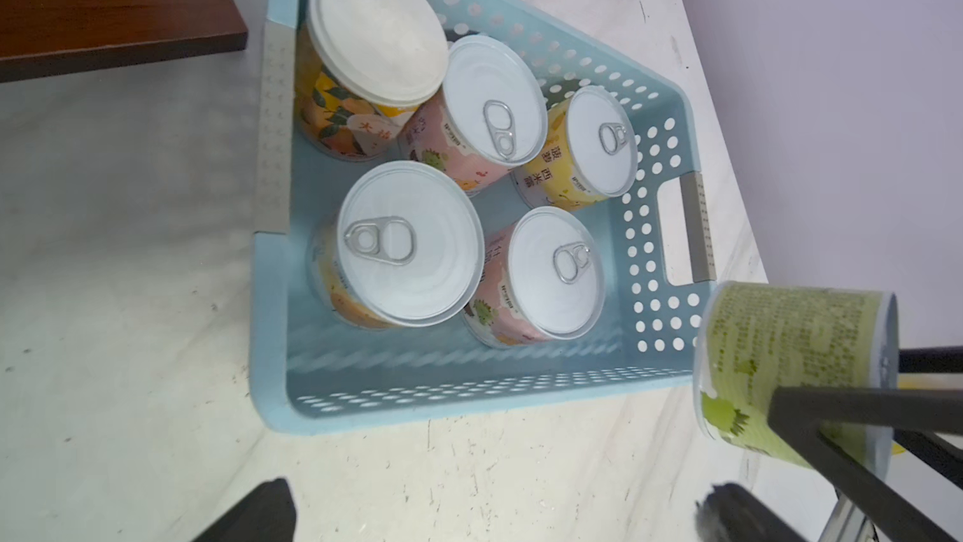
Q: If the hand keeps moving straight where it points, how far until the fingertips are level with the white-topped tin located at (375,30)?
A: roughly 16.0cm
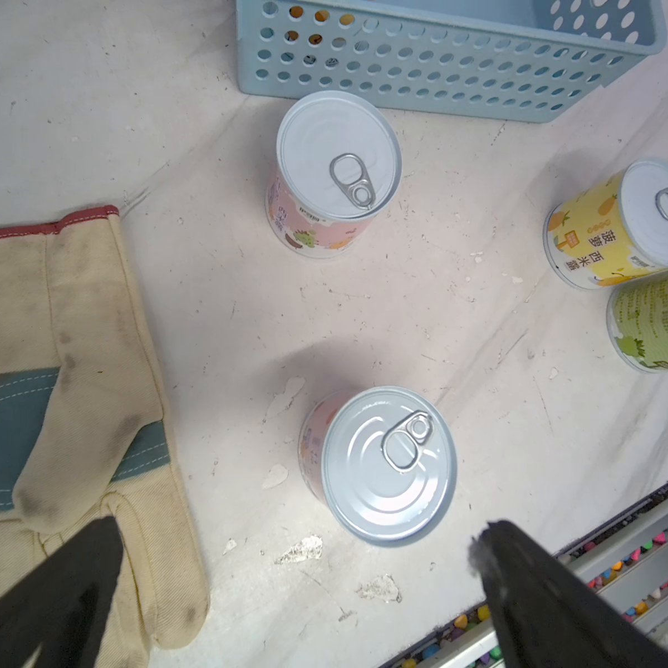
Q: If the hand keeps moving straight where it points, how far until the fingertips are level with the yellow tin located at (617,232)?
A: roughly 19.3cm
